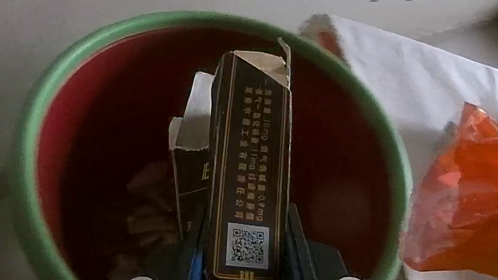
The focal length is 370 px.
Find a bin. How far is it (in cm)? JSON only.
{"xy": [32, 143], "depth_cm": 15.7}
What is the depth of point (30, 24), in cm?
32.2
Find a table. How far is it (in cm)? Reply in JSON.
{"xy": [426, 76], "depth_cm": 38.1}
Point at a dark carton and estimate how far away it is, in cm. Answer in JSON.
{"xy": [248, 170], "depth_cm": 10.4}
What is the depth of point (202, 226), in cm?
9.7
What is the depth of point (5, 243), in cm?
50.2
